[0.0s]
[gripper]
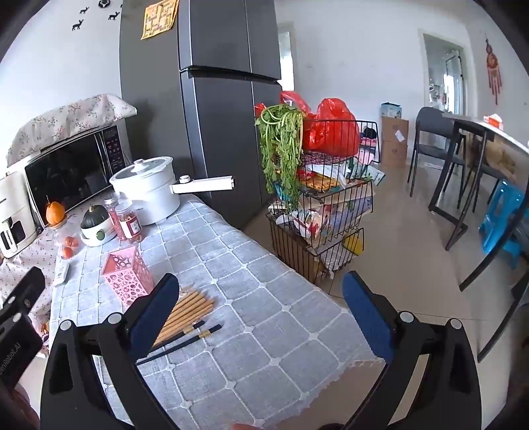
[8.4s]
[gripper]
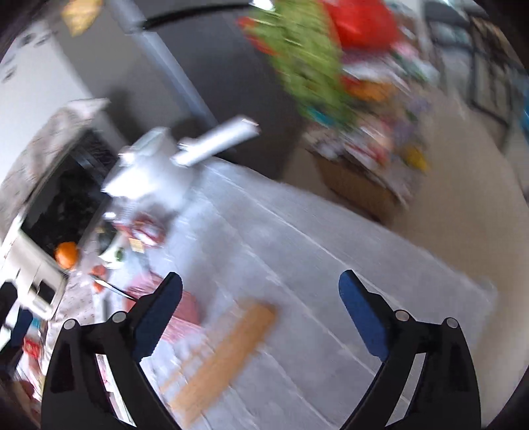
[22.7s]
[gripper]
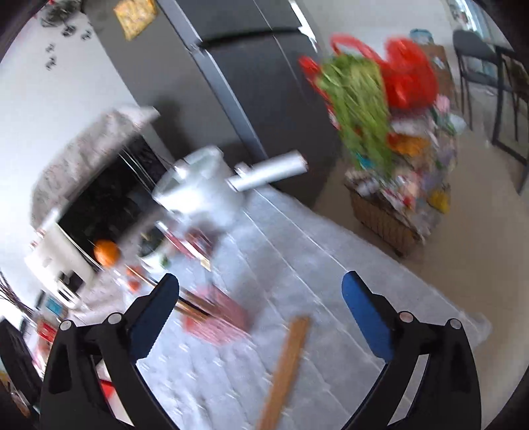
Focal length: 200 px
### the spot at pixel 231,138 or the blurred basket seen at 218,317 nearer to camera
blurred basket seen at 218,317

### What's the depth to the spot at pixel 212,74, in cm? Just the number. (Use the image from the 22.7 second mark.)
47.8

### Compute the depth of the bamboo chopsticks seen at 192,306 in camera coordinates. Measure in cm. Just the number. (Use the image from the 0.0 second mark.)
33.5

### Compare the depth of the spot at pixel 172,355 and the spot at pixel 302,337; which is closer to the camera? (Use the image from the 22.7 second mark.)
spot at pixel 302,337

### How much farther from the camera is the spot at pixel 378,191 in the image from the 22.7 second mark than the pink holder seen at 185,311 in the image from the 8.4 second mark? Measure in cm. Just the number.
21.6

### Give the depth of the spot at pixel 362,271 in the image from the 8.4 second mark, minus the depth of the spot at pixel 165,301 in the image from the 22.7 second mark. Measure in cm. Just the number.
12.9

